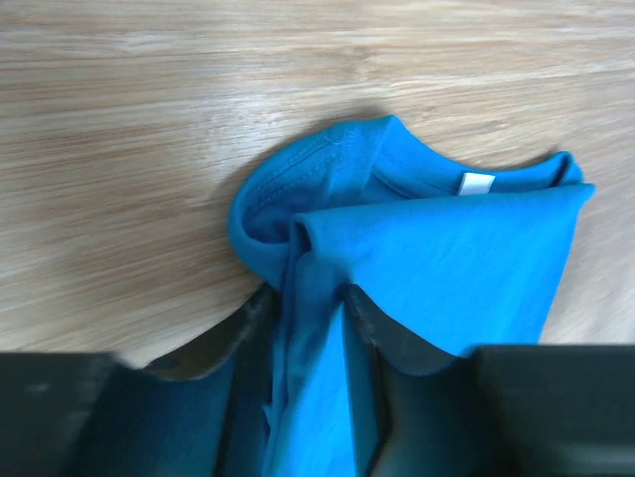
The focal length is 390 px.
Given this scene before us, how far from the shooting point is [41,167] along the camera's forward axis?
0.09 m

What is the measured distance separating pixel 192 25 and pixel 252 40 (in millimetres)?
17

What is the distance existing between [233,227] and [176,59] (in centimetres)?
5.1

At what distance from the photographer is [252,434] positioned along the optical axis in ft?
0.33

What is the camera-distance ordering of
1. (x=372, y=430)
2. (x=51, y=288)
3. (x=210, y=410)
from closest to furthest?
(x=210, y=410)
(x=372, y=430)
(x=51, y=288)

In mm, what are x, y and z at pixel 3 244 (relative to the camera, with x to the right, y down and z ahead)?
(-79, 1, 97)

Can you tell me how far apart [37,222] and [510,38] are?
0.19 metres

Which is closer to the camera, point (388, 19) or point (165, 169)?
point (165, 169)

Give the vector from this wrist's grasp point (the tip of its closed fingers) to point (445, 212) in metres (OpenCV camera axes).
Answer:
(0.057, -0.030, 0.014)

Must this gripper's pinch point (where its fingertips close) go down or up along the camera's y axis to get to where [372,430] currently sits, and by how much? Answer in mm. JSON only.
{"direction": "down", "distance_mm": 23}

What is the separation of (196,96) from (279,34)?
31 mm

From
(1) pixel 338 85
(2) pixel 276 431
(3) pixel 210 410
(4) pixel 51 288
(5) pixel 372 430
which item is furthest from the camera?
(2) pixel 276 431

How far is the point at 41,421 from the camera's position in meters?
0.03

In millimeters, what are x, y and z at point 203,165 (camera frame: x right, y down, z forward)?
(-34, -23, 117)

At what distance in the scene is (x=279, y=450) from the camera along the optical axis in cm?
15.5

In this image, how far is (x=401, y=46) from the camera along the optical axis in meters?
0.14

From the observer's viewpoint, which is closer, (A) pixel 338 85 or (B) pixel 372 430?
(B) pixel 372 430

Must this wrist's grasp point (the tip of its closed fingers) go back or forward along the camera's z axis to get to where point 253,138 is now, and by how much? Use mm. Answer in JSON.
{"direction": "back", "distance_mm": 27}

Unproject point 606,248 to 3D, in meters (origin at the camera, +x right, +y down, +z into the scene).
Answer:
(0.267, 0.008, 0.357)

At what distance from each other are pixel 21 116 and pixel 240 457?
0.09m

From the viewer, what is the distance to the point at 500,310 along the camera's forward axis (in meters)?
0.23

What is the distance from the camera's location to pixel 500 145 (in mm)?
197

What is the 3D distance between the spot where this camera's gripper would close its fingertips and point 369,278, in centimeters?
2.4

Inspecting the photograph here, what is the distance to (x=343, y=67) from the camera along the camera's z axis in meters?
0.13

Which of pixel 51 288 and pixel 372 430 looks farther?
pixel 51 288

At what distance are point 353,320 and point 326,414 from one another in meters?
0.07

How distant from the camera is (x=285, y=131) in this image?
127 millimetres
